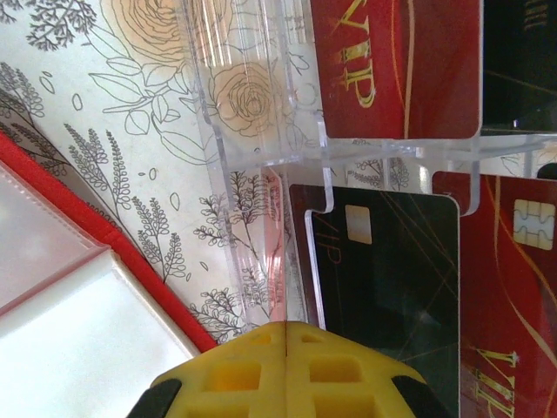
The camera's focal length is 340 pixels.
The dark card at (392, 270) is at a depth of nine centimetres.
Taking depth into account, the surface at (271, 83) and the dark card at (392, 270) are eight centimetres apart.
The vector from the surface at (38, 74) to the surface at (342, 192) has a length of eleven centimetres.
By my estimate, the surface at (21, 50) is eleven centimetres from the camera.
